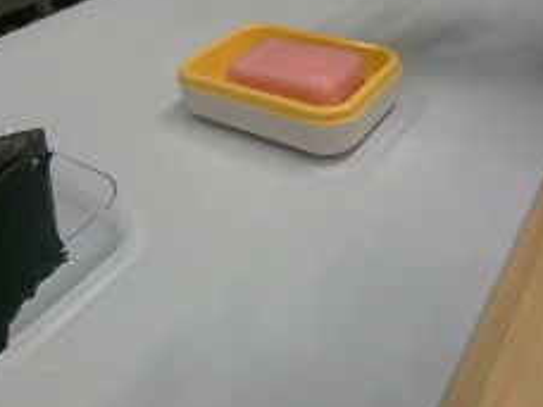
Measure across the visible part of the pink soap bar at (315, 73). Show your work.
Real size ≈ 7.9 cm
Edge pixels: (240, 55), (361, 85)
Apparent size = √((361 − 240)² + (85 − 55)²) = 125 px
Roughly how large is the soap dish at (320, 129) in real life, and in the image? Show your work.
Real size ≈ 13.6 cm
Edge pixels: (183, 65), (388, 108)
Apparent size = √((388 − 183)² + (108 − 65)²) = 209 px
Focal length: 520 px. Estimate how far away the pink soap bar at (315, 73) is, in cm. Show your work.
Depth = focal length × real size ÷ apparent size = 520 × 7.9 ÷ 125 = 32.9 cm
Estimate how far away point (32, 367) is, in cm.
21.0
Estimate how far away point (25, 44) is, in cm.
50.2
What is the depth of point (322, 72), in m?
0.306
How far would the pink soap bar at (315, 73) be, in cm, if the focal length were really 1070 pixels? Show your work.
Depth = focal length × real size ÷ apparent size = 1070 × 7.9 ÷ 125 = 67.6 cm
